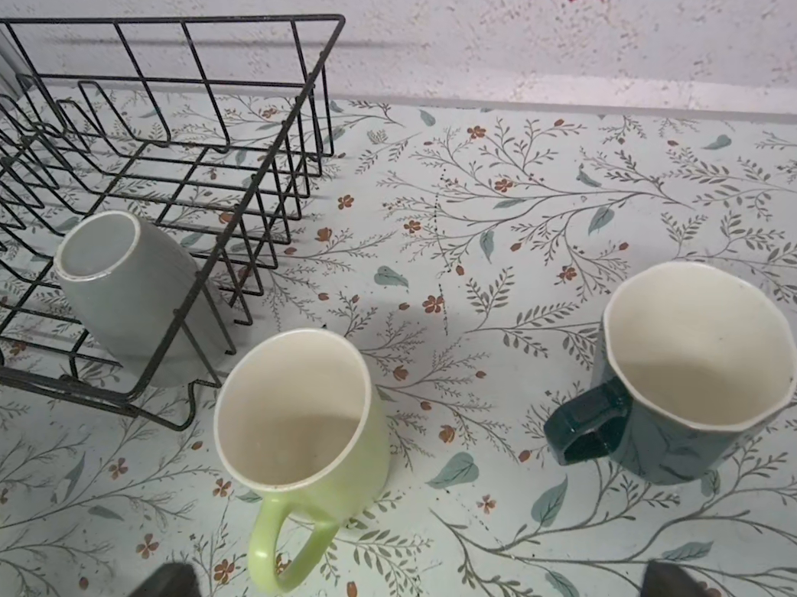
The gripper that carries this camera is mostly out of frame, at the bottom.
Prompt: Nearer to the end effector: the grey mug seen at (126,287) or the dark teal mug seen at (697,371)?
Response: The dark teal mug.

Prompt: Is the yellow-green mug seen at (300,422) left or right of the gripper, and by how much?
Response: Left: 7.4 centimeters.

Prompt: Give the along-axis distance from the fingertip plane to the yellow-green mug seen at (300,422).
Response: ~19.8 centimeters.

